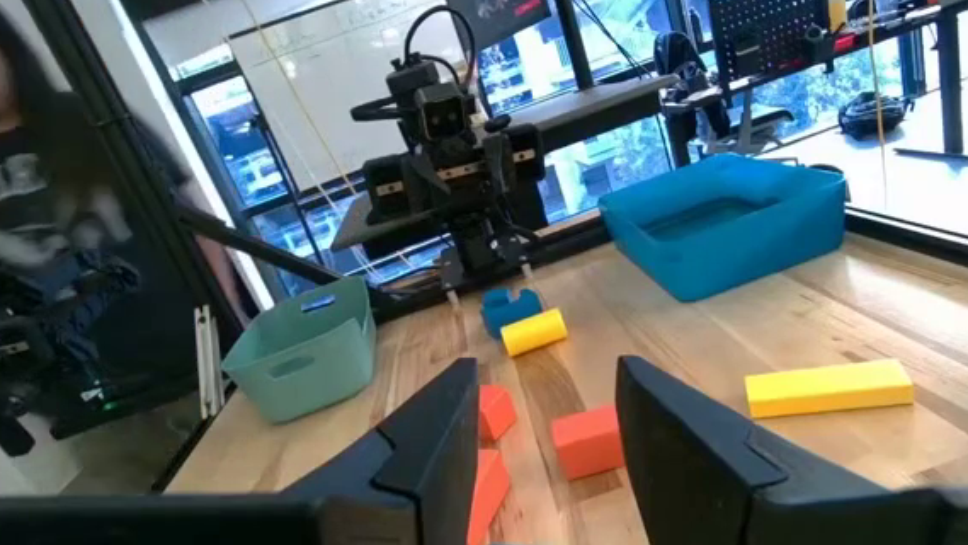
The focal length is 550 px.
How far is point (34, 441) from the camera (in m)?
0.76
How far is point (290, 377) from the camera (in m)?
0.55
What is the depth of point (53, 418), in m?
0.78
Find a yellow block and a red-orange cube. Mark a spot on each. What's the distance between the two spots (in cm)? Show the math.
Yellow block: at (871, 384), depth ≈ 33.1 cm
Red-orange cube: at (584, 430), depth ≈ 35.7 cm
Offset in the image plane ≈ 17.4 cm
Depth offset = 35.7 − 33.1 = 2.6 cm
Straight-line distance = √(offset in the image plane² + depth offset²) = √(17.4² + 2.6²) = 17.6 cm
